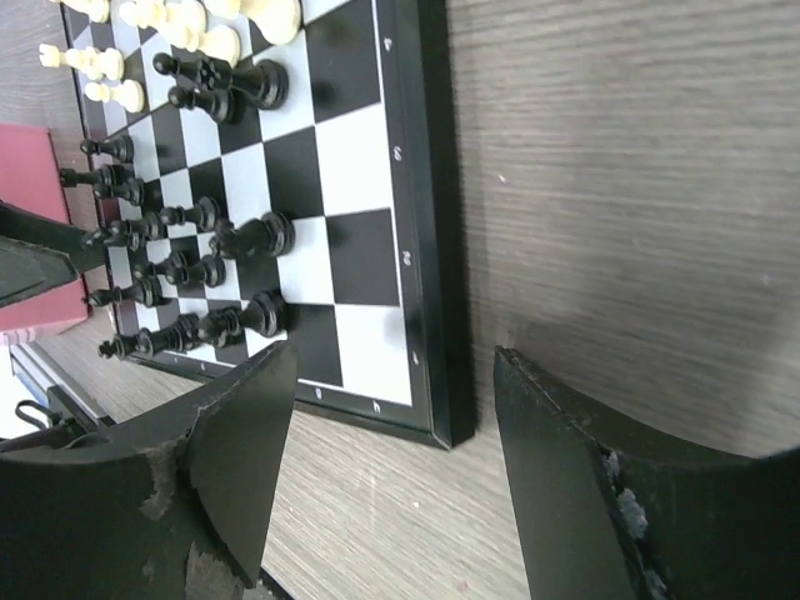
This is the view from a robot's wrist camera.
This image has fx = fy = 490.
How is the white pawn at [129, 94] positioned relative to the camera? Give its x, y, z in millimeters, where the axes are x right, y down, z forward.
(-138, -104, 245)
